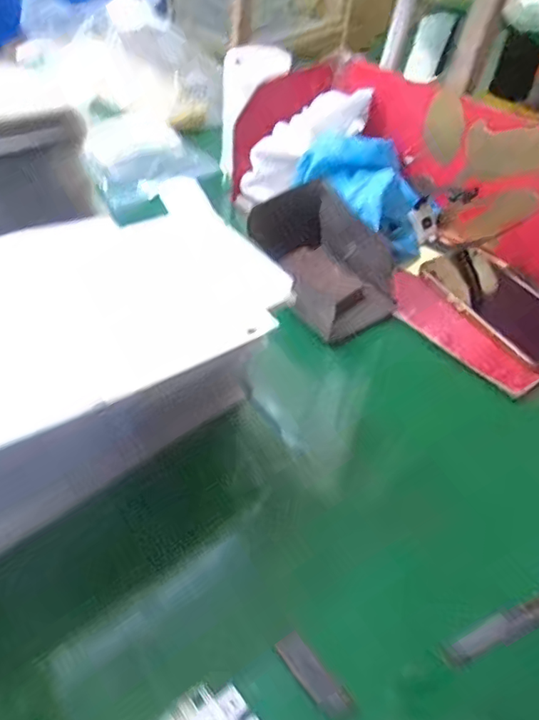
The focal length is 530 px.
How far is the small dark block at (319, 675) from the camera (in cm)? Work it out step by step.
Edge pixels: (281, 639), (347, 716)
Actual size: about 6.4 cm
Size in pixels = sqrt((347 - 281)^2 + (716 - 639)^2) = 101 px
Depth = focal length * actual size / size in pixels = 530 * 6.4 / 101 = 33.6 cm
